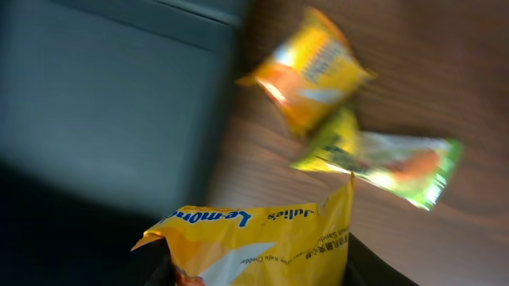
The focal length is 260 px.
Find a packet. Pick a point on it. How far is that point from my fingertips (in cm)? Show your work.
Where the fingertips would meet: at (251, 236), depth ≈ 9.5 cm
Packet: at (312, 74), depth ≈ 17.2 cm
Forward = object depth - fingertip depth = 17.2 - 9.5 = 7.7 cm
Right of the fingertips ≈ 4.0 cm
Down from the fingertips ≈ -8.0 cm
Distance = sqrt(forward^2 + right^2 + down^2) = sqrt(7.7^2 + 4.0^2 + (-8.0)^2) = 11.8 cm
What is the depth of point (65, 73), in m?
0.20
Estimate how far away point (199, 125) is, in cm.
19.9
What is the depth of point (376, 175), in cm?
17.0
